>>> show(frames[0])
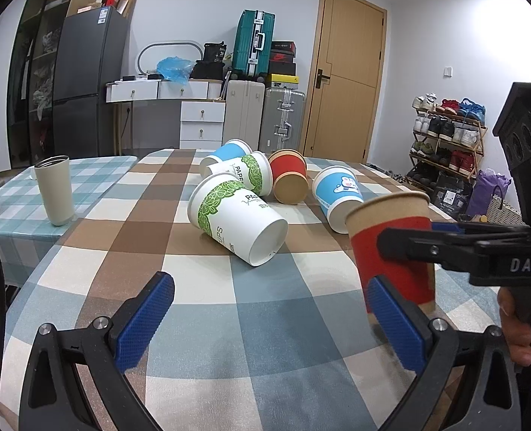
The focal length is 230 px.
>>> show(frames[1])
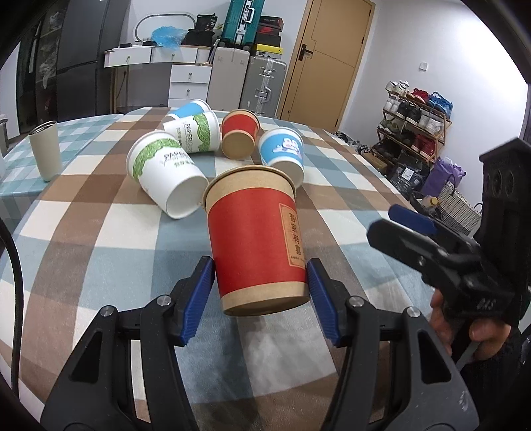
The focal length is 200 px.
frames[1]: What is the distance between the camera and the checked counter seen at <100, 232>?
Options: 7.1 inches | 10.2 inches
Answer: 7.1 inches
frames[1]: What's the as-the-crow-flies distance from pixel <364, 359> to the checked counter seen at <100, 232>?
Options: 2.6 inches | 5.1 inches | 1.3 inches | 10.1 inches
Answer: 10.1 inches
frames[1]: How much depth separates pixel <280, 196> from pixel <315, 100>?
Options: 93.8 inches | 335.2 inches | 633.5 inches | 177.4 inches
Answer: 93.8 inches
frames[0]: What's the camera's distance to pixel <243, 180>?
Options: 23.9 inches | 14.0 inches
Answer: 14.0 inches
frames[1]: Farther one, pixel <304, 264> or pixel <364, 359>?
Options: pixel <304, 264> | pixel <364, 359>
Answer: pixel <304, 264>
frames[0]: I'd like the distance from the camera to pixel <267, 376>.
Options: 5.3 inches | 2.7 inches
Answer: 5.3 inches
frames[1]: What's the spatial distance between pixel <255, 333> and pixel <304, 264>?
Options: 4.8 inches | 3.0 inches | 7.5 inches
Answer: 3.0 inches
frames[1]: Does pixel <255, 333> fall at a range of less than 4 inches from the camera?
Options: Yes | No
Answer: No
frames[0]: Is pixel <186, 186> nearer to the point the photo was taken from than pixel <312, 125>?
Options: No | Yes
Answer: Yes
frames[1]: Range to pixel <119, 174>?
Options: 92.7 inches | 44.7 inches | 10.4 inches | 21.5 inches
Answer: 10.4 inches
